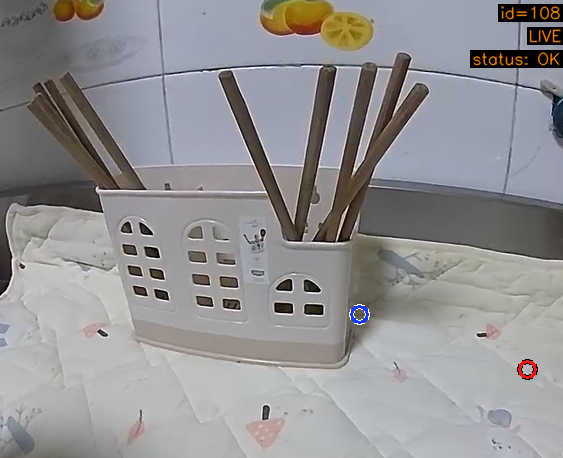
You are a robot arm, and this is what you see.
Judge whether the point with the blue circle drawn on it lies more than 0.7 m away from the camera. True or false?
false
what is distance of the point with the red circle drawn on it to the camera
~0.325 m
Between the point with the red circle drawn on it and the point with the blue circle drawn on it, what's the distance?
~0.161 m
